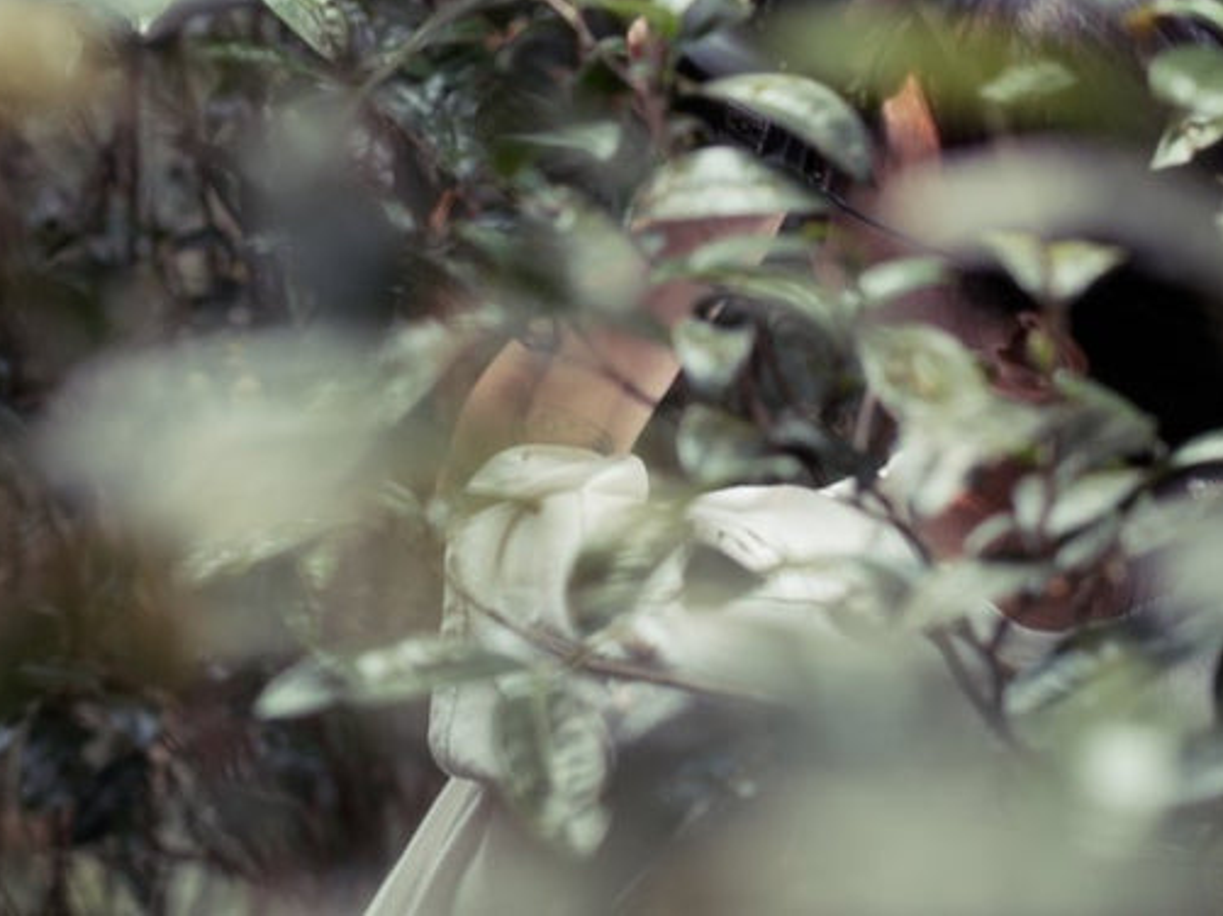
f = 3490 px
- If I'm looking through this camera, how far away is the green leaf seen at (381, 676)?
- ~1038 mm
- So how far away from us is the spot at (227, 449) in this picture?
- ~1110 mm
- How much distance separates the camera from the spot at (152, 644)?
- ~2023 mm
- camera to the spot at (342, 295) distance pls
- ~1837 mm
